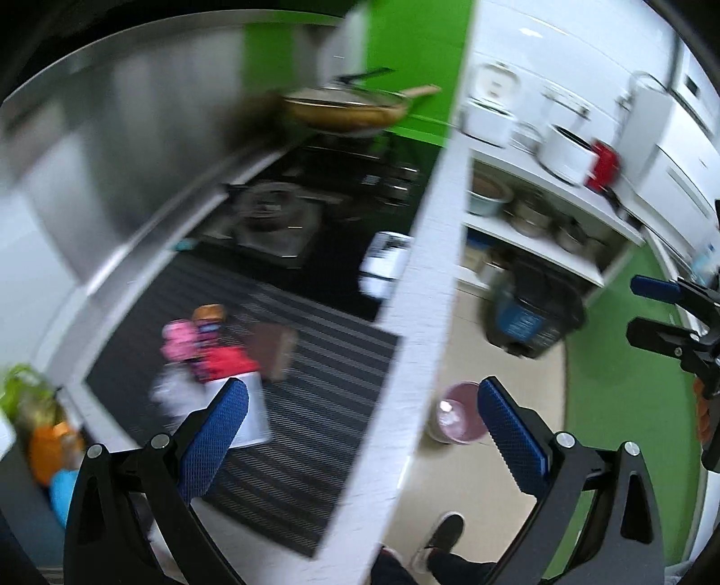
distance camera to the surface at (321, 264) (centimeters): 42.4
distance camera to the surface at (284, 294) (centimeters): 38.9
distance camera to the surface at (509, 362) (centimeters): 121.2
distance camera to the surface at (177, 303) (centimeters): 36.7
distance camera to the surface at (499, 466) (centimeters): 91.3
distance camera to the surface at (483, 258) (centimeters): 130.1
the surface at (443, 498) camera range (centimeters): 83.9
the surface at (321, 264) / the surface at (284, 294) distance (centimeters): 7.8
